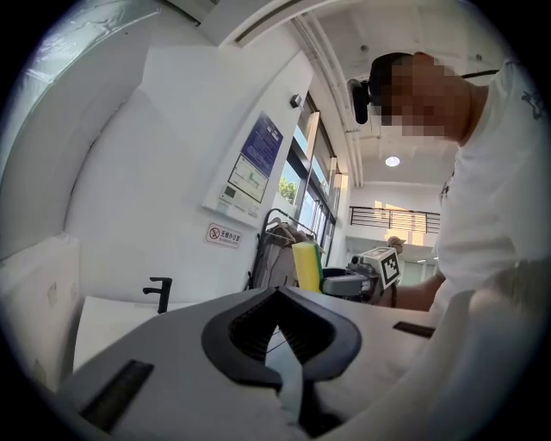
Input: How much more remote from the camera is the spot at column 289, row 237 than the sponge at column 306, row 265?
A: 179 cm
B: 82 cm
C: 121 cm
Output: B
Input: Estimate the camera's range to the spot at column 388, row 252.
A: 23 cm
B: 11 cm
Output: A
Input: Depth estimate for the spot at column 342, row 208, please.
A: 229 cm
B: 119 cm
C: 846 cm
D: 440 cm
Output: D
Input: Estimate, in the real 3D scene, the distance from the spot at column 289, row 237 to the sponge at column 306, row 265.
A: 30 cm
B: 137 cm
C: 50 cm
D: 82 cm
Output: D
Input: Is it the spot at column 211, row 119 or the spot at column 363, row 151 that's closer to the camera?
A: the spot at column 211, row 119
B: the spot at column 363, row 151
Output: A
